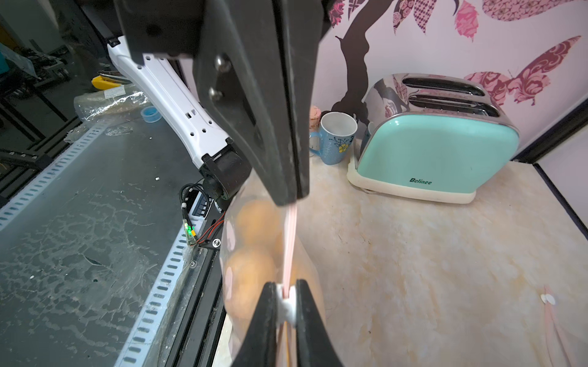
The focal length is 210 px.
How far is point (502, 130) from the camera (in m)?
0.34
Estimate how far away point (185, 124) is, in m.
0.32
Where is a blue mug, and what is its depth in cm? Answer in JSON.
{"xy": [335, 134], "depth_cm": 48.8}
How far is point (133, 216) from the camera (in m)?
0.42
